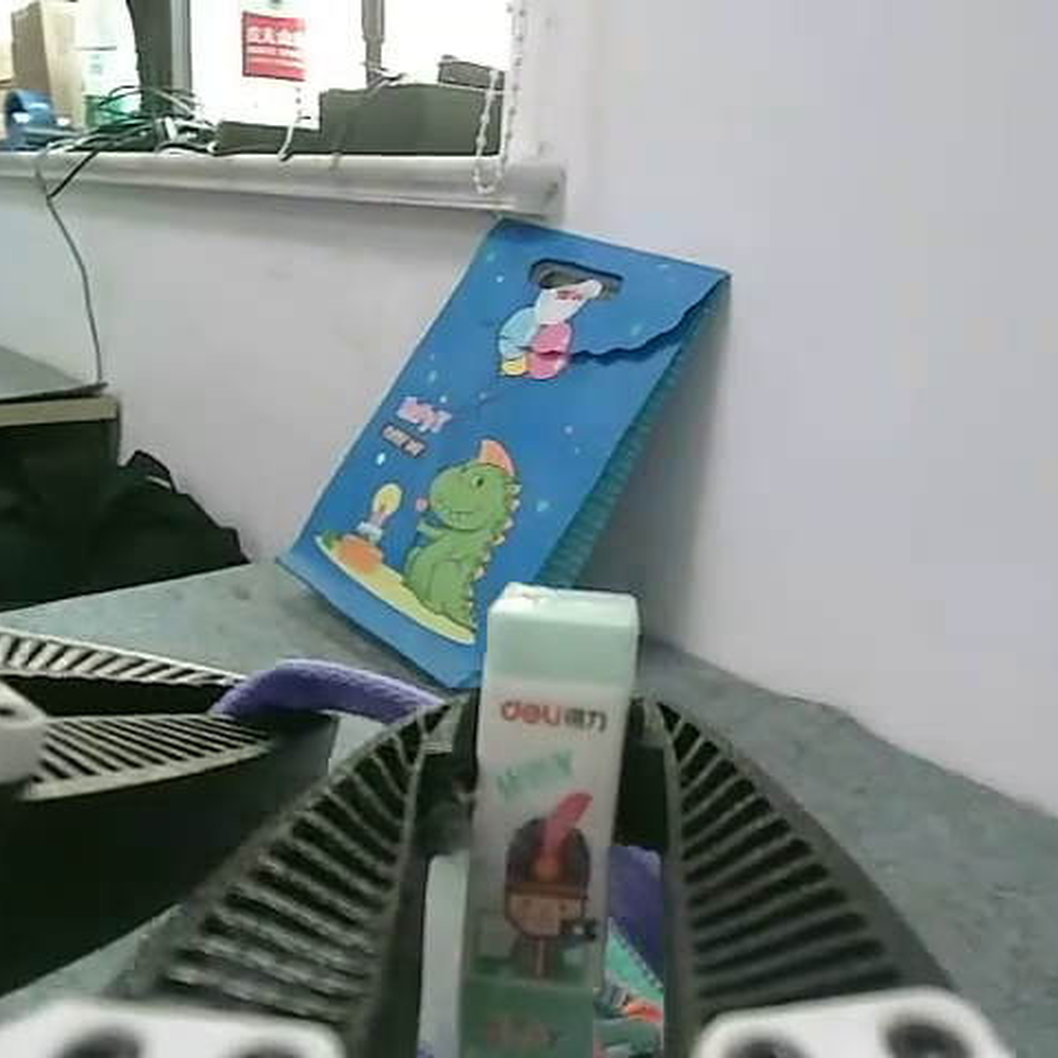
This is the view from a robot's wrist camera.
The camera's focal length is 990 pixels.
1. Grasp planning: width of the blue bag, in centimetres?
26.7 centimetres.
